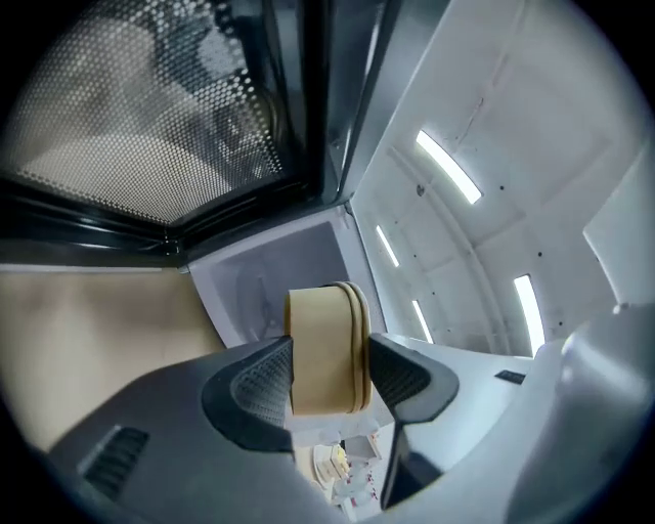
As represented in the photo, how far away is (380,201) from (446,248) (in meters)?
2.537

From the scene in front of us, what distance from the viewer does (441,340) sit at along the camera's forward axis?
10.468ft

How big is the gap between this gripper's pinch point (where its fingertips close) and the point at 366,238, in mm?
5437

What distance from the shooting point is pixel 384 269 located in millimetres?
4966

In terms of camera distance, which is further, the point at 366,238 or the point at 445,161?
the point at 366,238

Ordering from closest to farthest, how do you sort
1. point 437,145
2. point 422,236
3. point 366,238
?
1. point 437,145
2. point 422,236
3. point 366,238

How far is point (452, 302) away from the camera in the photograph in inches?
111.18

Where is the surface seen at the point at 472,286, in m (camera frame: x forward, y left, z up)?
(2.196, -2.615, -0.490)

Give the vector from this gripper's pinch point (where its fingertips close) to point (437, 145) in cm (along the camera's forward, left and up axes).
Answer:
(126.7, -130.0, 142.9)

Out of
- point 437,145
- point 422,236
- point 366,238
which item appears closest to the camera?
point 437,145

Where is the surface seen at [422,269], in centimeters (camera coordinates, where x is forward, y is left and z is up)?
(361.2, -239.2, -26.7)

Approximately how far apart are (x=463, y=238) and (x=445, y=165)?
143.3 cm

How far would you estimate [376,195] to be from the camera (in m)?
4.472

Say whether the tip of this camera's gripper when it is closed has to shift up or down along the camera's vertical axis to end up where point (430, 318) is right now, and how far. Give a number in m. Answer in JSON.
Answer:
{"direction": "down", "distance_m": 1.502}

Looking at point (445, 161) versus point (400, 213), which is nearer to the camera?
point (445, 161)

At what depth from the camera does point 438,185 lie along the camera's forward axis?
232.8 cm

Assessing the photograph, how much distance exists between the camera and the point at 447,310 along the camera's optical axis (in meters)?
3.019

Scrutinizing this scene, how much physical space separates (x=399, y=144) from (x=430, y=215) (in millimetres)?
1688

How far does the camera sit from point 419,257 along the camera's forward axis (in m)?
3.584

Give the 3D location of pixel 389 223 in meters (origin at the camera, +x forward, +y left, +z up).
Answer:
(4.221, -1.737, 1.035)

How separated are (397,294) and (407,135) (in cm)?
430.3

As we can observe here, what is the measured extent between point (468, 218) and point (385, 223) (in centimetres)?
244.9

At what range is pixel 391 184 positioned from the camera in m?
3.583

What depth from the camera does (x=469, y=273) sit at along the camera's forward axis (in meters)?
2.171

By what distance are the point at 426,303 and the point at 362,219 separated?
11.292ft

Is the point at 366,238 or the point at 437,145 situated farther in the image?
the point at 366,238
